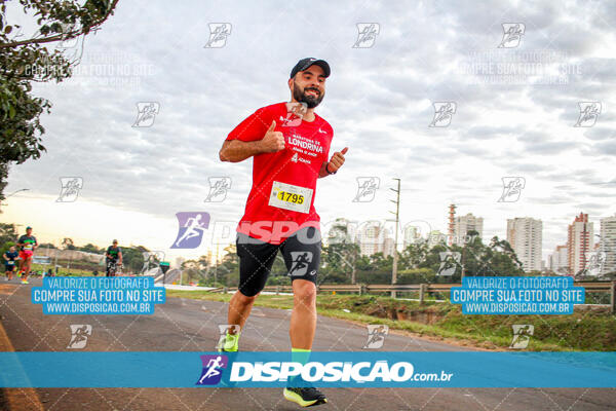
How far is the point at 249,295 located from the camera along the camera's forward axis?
3771mm

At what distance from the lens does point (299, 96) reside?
3.79 meters

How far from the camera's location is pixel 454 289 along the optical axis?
1295 cm

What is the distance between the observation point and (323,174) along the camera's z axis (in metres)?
4.01

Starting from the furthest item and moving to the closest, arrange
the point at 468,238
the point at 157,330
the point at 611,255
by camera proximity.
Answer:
the point at 468,238 → the point at 611,255 → the point at 157,330

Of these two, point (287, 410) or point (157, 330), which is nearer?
point (287, 410)

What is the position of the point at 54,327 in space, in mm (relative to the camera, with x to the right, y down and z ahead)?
(-3262, 1568, 5871)

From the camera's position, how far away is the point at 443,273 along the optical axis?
2000 centimetres

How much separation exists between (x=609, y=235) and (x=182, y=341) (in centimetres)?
1217

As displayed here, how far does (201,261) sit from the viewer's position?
7.68 metres

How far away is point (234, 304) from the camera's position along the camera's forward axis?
3.84 m

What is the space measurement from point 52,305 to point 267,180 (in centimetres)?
587

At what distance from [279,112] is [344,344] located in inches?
162

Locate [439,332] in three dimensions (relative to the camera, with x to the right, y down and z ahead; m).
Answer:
(3.01, 2.90, 10.41)

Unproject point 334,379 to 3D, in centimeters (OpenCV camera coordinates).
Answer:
(23, 153, 399)

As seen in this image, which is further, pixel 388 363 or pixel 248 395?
pixel 388 363

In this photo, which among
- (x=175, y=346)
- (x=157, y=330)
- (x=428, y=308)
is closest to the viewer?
(x=175, y=346)

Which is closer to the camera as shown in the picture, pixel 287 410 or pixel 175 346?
pixel 287 410

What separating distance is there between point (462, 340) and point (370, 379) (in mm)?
6336

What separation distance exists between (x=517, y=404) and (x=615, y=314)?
8.08 metres

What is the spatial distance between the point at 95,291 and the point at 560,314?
1081 centimetres

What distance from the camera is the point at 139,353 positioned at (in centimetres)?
446

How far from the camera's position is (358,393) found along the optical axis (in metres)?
3.65
